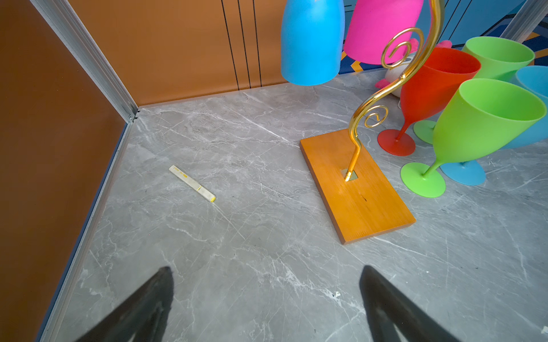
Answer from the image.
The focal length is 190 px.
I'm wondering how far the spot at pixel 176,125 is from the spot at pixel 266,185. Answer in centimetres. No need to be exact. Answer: 30 cm
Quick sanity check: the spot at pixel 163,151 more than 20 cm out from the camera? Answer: yes
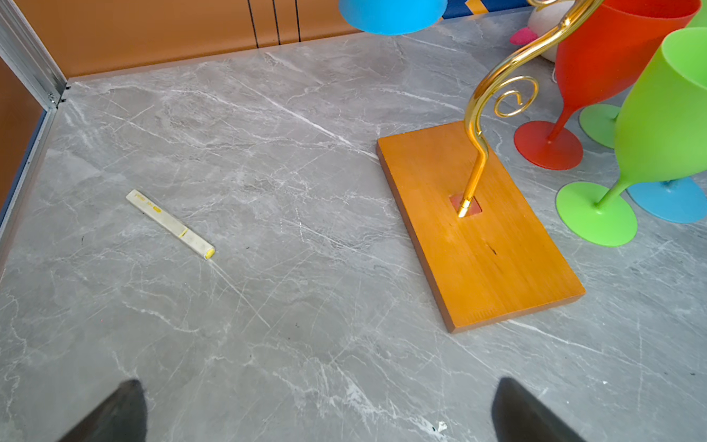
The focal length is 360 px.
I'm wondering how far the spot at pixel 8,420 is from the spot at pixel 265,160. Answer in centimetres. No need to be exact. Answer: 32 cm
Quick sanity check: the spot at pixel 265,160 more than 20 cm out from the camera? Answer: yes
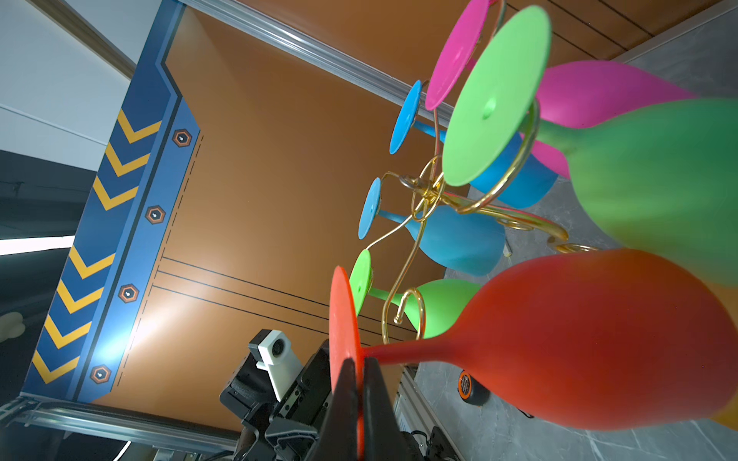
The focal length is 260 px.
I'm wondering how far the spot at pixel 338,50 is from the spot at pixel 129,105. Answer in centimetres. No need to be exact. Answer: 55 cm
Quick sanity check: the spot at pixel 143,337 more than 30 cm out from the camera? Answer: yes
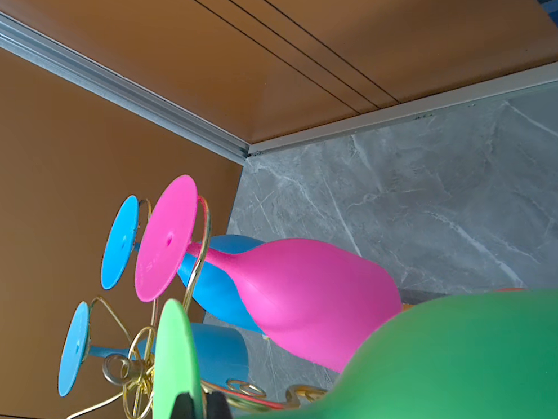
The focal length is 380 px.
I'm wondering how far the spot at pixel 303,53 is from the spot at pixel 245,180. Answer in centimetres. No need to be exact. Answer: 35 cm
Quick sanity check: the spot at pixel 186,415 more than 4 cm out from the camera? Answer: yes
